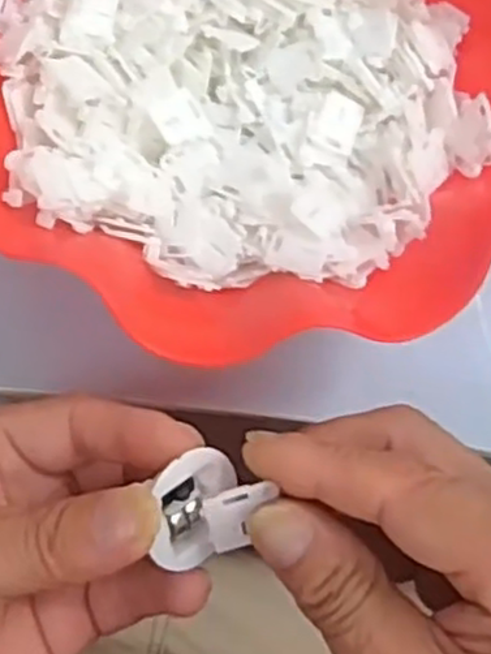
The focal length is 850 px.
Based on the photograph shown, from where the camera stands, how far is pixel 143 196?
287 millimetres

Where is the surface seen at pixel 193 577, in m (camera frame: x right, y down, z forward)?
(-0.015, 0.070, 0.251)

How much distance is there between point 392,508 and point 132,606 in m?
0.100

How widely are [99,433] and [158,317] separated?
4.1 centimetres

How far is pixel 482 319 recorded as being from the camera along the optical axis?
1.137 ft

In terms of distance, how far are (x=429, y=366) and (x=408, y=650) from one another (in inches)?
5.29

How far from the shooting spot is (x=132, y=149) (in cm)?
29.7

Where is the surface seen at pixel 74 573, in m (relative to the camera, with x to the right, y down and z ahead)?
(-0.045, 0.063, 0.229)

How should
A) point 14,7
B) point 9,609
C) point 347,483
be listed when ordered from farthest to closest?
point 14,7, point 9,609, point 347,483

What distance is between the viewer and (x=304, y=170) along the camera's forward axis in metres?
0.304

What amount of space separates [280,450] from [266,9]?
6.48 inches

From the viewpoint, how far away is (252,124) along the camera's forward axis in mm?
308

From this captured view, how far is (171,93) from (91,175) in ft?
0.142

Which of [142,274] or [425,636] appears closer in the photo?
[425,636]

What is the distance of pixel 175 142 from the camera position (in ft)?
0.974

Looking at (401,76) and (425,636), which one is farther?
(401,76)

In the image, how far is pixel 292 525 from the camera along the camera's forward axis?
0.232 metres

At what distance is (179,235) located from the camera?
0.300m

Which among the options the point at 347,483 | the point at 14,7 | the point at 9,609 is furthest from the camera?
the point at 14,7

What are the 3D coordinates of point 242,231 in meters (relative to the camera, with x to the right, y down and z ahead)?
(-0.001, -0.034, 0.298)

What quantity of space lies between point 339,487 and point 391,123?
14.4cm

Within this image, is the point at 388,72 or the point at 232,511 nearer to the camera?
the point at 232,511

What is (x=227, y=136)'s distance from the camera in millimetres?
308
